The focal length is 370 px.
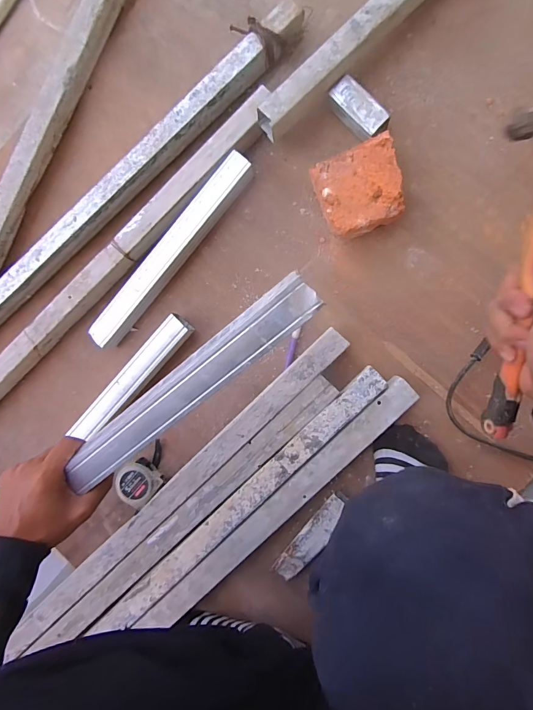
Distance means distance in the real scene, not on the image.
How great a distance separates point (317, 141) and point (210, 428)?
0.460 meters

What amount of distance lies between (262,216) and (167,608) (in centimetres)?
60.1

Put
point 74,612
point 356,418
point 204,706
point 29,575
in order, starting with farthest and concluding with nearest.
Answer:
point 74,612
point 356,418
point 29,575
point 204,706

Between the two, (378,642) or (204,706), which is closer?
(378,642)

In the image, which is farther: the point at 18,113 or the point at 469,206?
the point at 18,113

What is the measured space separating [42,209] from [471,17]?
69.3cm

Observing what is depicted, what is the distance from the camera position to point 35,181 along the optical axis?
1.888 ft

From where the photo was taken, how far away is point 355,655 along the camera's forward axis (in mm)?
152

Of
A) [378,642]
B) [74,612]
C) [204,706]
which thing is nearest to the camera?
[378,642]

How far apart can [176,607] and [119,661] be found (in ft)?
0.933

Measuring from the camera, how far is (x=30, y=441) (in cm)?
63.1

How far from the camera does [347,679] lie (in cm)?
15.2

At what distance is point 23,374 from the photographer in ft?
1.951

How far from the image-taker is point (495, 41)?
1.671 feet

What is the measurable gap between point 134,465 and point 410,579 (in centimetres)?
48.8

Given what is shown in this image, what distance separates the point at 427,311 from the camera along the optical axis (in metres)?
0.528

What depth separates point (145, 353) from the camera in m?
0.547

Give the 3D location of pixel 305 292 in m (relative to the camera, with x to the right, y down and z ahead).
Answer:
(0.033, -0.052, 0.308)

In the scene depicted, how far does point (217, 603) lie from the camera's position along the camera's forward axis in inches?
22.80

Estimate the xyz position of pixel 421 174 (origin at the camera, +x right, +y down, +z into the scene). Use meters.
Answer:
(0.222, -0.258, 0.527)

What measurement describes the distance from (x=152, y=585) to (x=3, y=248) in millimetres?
570

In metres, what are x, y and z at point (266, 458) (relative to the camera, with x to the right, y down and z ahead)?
(0.000, 0.147, 0.523)
